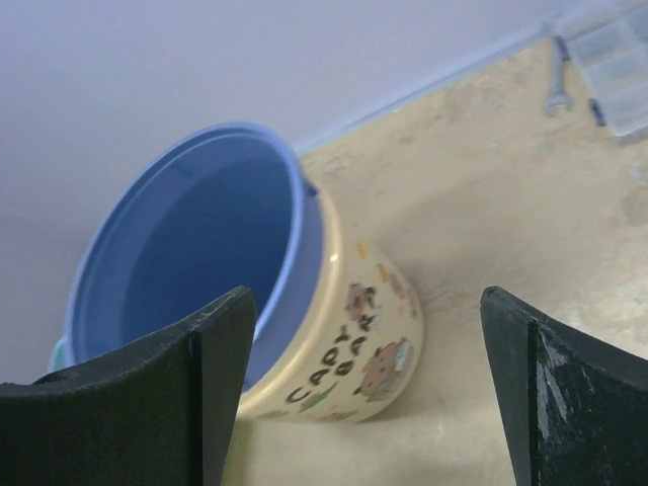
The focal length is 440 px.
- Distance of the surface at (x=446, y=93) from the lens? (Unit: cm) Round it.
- The camera sees the surface at (x=446, y=93) at a depth of 65 cm.
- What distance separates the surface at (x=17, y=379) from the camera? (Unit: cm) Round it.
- The camera depth at the surface at (x=17, y=379) is 82 cm.
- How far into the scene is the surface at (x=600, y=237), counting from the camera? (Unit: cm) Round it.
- The depth of the surface at (x=600, y=237) is 45 cm.
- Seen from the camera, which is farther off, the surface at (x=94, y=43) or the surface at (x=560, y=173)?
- In this photo, of the surface at (x=94, y=43) and the surface at (x=560, y=173), the more distant one is the surface at (x=94, y=43).
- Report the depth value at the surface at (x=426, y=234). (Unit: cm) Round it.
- The z-distance from the camera to the surface at (x=426, y=234) is 57 cm.
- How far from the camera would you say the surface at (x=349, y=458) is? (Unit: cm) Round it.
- The camera's distance to the surface at (x=349, y=458) comes out to 50 cm.
